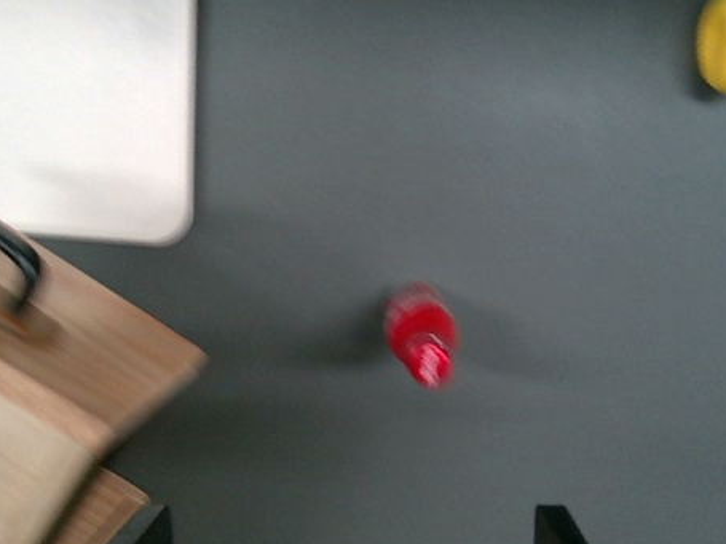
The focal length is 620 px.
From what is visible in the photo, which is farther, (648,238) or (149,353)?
(648,238)

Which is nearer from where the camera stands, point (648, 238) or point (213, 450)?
point (648, 238)

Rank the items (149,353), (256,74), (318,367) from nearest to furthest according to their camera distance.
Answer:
1. (149,353)
2. (256,74)
3. (318,367)

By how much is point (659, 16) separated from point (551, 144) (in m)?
0.14

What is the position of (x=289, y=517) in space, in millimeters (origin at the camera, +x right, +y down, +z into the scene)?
(-75, 254, 622)

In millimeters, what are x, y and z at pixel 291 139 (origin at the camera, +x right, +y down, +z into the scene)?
(-64, -118, 563)

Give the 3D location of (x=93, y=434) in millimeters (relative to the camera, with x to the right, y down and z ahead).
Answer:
(-123, 74, 280)

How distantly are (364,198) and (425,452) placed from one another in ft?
0.85

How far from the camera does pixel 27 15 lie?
1.805 ft

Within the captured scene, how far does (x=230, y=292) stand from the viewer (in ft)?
1.92

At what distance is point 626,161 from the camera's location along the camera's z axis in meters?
0.56

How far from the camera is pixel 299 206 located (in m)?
0.57

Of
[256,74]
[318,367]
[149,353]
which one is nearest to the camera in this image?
[149,353]

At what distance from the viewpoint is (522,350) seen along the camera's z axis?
0.59 meters

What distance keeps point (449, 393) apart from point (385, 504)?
0.14 meters

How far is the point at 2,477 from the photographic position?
1.079ft

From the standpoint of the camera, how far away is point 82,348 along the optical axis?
33.2cm

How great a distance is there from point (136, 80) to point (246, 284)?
204mm

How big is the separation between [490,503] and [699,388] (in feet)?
0.78

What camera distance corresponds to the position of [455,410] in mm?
600

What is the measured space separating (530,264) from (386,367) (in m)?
0.17

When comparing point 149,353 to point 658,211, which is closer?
point 149,353

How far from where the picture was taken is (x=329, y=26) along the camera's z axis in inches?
21.53
